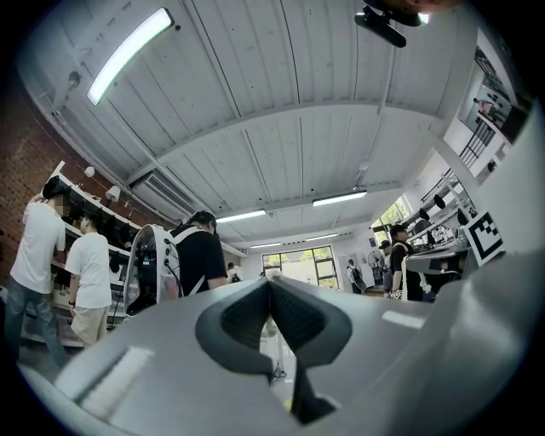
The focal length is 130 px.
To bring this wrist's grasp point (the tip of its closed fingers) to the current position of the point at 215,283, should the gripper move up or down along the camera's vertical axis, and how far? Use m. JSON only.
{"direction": "down", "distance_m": 0.289}

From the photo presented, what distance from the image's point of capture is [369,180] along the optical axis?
8.267ft

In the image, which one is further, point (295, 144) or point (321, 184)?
point (321, 184)

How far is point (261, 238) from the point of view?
4753mm

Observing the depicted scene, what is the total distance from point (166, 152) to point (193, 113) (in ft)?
2.33

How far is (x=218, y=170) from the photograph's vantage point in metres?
2.11

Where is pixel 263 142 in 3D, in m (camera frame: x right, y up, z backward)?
(-0.075, 1.062, -1.727)

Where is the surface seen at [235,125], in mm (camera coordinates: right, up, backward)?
(-384, 1038, -1283)

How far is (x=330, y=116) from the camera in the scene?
53.81 inches

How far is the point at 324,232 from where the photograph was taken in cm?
454.1

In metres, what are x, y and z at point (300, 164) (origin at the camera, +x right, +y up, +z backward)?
(0.552, 0.886, -2.128)

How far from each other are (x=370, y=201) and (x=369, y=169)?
1.53 metres

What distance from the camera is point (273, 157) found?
1.96 meters

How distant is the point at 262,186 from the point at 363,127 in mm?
2044

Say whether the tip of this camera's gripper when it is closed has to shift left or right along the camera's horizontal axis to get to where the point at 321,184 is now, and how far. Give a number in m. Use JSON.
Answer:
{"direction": "right", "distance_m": 1.128}

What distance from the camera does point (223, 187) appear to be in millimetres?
2510

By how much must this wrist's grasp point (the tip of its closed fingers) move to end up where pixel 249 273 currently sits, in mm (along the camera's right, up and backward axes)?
(-791, -2402, -4930)

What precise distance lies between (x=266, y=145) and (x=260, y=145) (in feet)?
0.29

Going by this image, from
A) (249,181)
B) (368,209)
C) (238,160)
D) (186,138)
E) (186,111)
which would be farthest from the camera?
(368,209)

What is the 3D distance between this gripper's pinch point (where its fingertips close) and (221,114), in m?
1.87

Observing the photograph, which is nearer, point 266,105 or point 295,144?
point 266,105

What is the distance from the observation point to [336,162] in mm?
2072

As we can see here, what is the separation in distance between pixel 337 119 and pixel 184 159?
95.01 inches

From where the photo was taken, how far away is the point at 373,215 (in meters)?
4.15

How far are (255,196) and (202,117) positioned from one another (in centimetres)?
183.3

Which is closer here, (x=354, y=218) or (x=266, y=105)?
(x=266, y=105)

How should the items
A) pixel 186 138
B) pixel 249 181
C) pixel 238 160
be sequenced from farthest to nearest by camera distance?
pixel 249 181 → pixel 238 160 → pixel 186 138
